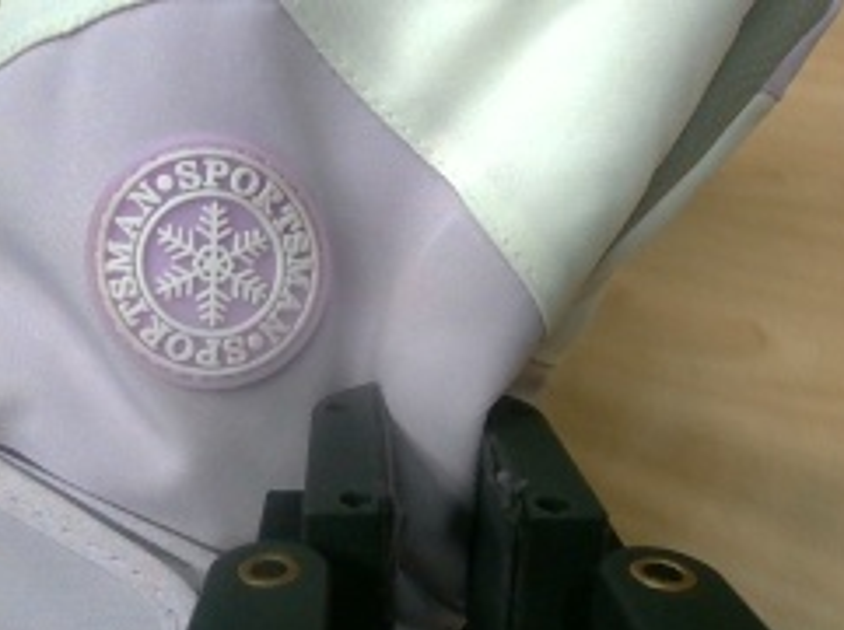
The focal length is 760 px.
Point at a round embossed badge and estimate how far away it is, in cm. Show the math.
Position in the image: (208, 285)
Edge pixels: (125, 182), (293, 351)
Span in pixels = √((293 − 125)² + (351 − 182)²) = 238 px
Real span ≈ 2.8 cm
Depth = focal length × real span ÷ span in pixels = 760 × 2.8 ÷ 238 = 8.9 cm
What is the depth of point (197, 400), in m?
0.094
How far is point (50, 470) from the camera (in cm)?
9.8
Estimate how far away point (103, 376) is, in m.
0.095
